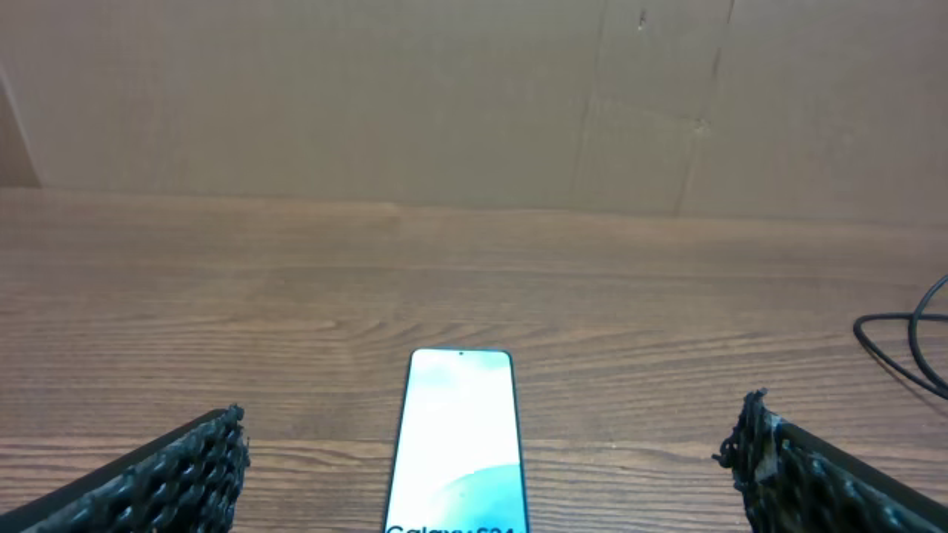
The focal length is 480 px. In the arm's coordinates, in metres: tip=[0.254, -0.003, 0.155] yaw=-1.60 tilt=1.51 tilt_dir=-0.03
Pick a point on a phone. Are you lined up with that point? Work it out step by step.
Phone: pixel (459, 487)
Where the gripper would land if lowered vertically: below the image
Error right in the image ≈ 0.004 m
Error up in the image ≈ 0.100 m
Image right, in the arm's axes = (cos(yaw), sin(yaw)) = (cos(-1.60), sin(-1.60)) = (-0.029, -1.000)
Image up, in the arm's axes = (-sin(yaw), cos(yaw)) = (1.000, -0.029)
Move = error right · image right + error up · image up = 0.004 · (-0.029, -1.000) + 0.100 · (1.000, -0.029) = (0.100, -0.007) m
Target = tip + move = (0.254, -0.003) + (0.100, -0.007) = (0.354, -0.010) m
Length of the move = √(0.100² + (-0.007)²) = 0.100 m
Lined up (within 0.02 m)? 0.100 ≥ 0.02, so no
